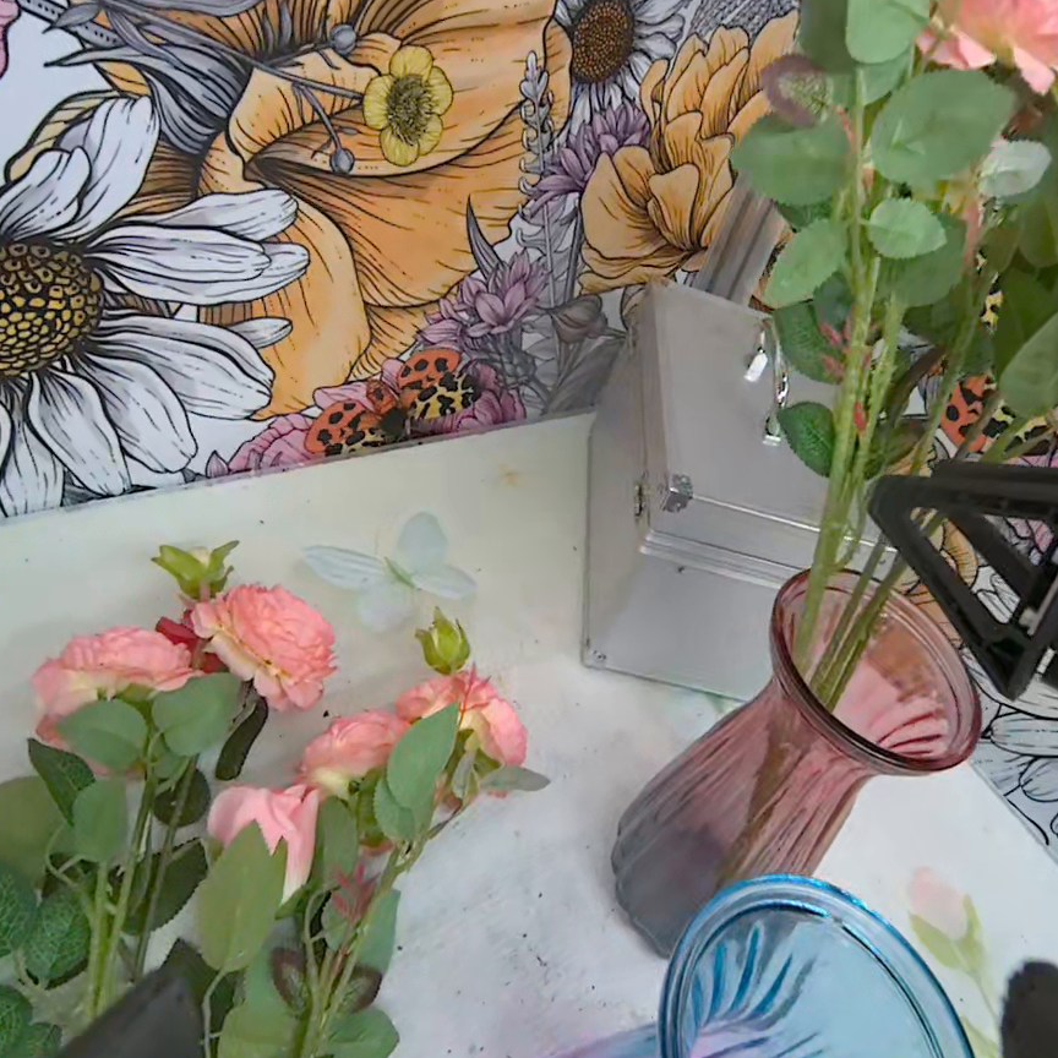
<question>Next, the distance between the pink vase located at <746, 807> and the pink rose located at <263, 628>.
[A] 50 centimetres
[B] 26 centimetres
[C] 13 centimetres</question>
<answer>[B] 26 centimetres</answer>
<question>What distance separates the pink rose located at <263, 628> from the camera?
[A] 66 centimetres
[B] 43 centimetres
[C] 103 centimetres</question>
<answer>[B] 43 centimetres</answer>
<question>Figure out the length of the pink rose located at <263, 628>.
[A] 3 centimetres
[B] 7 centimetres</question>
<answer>[B] 7 centimetres</answer>
